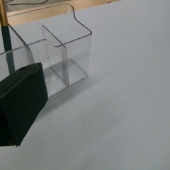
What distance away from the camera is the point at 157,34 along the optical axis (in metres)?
0.366

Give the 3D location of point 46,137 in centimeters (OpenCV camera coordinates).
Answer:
(-4.8, 6.6, 20.4)

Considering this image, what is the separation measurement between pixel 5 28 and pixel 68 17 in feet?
0.283

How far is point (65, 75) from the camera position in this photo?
0.739ft

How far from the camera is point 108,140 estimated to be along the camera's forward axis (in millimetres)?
200

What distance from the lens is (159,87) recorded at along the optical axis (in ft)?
0.846

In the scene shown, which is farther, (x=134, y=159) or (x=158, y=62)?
(x=158, y=62)

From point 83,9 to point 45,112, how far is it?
1.062 feet

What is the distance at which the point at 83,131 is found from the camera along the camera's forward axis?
20.8 centimetres

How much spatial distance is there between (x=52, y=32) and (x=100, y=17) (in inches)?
8.34

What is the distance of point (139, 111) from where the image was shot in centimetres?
22.7

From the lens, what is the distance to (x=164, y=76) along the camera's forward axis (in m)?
0.275

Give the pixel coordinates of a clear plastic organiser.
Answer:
(37, 53)

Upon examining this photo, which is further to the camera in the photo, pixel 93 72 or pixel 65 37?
pixel 93 72

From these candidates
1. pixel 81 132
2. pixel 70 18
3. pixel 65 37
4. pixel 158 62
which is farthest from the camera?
pixel 158 62

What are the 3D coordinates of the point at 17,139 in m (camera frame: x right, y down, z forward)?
(-0.029, 0.023, 0.071)

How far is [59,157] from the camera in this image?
0.616ft

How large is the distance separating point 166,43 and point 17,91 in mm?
365
